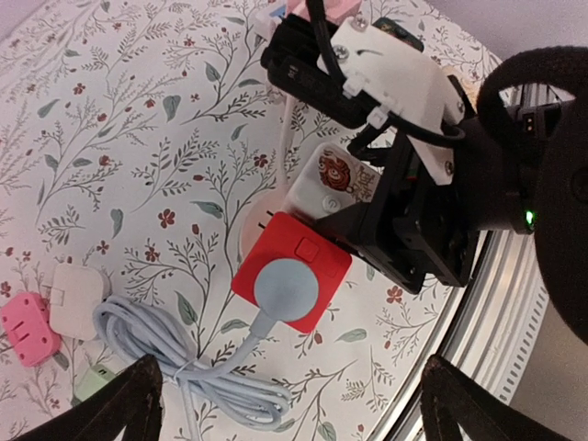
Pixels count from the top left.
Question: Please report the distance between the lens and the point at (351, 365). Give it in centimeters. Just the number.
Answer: 26.4

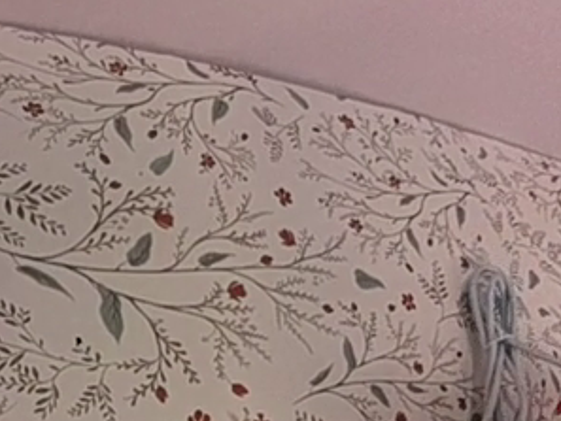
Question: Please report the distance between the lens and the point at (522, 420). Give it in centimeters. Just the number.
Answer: 56.2

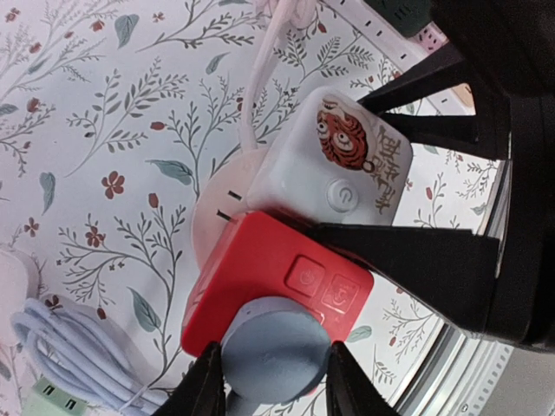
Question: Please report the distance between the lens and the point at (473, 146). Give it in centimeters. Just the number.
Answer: 11.2

